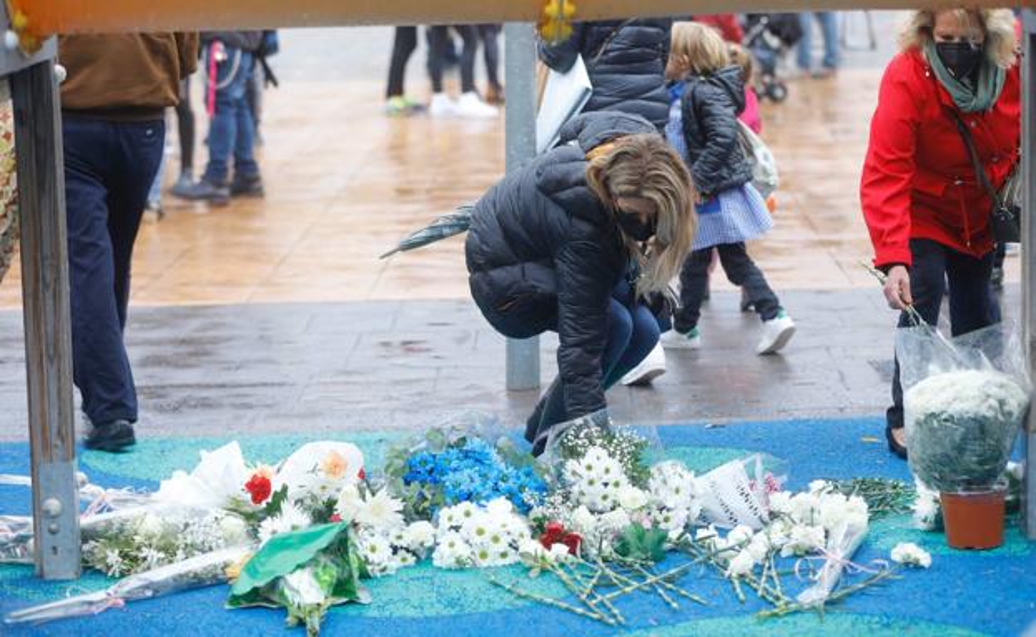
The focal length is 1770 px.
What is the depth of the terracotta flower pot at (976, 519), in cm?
512.1
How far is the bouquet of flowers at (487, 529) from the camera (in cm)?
515.2
